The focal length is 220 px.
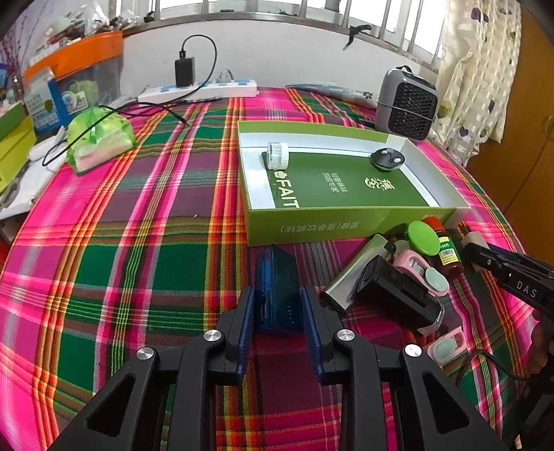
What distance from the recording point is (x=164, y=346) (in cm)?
10.3

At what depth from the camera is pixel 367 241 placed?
0.567ft

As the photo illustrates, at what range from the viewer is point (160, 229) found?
6.24 inches

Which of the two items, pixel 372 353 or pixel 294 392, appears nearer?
pixel 372 353

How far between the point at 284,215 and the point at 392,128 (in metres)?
0.312

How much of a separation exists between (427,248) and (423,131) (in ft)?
1.008

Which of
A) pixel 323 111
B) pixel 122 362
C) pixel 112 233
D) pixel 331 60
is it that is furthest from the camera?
pixel 331 60

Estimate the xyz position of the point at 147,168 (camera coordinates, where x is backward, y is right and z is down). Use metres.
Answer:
(-0.213, -0.143, -0.065)

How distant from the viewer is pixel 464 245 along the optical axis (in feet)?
0.574

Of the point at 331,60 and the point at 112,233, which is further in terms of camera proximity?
the point at 331,60

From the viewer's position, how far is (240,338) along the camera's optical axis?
0.246 ft

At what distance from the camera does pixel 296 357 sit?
0.360ft

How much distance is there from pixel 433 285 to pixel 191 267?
0.170m

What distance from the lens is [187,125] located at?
11.37 inches

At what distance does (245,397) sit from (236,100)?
1.455 ft

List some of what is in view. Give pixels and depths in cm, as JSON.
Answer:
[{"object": "blue case", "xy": [277, 289], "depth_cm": 11.3}]

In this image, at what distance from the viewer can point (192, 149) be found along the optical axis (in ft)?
0.788

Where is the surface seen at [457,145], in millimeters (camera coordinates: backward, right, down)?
(-713, 801, -368)
